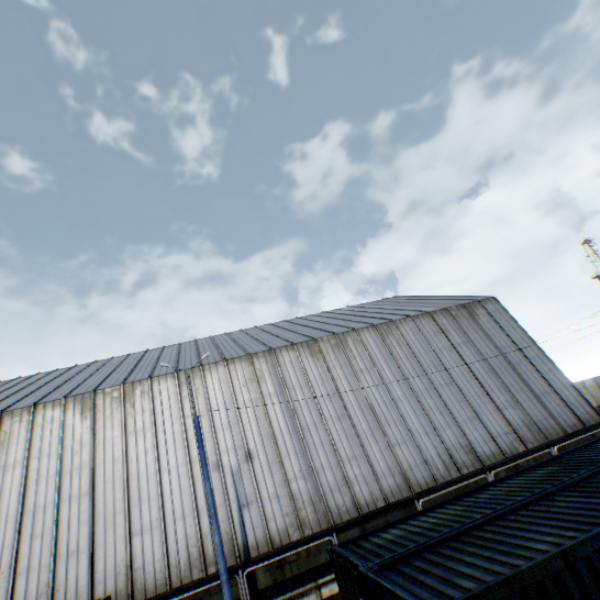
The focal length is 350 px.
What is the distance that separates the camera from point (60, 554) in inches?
562

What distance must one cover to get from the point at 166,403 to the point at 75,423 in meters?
4.50

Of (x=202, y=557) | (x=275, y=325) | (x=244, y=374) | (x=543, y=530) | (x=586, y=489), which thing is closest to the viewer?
(x=543, y=530)

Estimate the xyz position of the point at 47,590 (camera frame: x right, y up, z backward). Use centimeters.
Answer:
(-998, -1151, -1355)

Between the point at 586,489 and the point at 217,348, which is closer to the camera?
the point at 586,489

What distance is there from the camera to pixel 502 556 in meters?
6.01

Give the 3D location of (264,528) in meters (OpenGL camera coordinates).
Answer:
(-1.65, -10.29, -15.90)

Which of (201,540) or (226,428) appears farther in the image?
(226,428)

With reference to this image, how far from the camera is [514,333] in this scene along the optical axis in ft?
82.1

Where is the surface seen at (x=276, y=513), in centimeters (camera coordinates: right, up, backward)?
(-114, -989, -1631)

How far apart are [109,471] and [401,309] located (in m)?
22.0

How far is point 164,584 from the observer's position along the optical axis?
14.2 meters

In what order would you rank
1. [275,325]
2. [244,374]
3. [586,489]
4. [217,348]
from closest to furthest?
[586,489] < [244,374] < [217,348] < [275,325]

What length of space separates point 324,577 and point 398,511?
14.8ft

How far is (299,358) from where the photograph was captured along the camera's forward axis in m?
21.5

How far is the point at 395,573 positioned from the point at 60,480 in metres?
16.2

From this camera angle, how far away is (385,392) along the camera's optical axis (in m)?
20.9

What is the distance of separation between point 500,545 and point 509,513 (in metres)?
1.74

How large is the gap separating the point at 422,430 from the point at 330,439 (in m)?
5.21

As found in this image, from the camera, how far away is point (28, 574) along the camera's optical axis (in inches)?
542

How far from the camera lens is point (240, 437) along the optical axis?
18.2 meters

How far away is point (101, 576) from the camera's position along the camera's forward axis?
14053 mm

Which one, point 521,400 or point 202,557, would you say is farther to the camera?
point 521,400
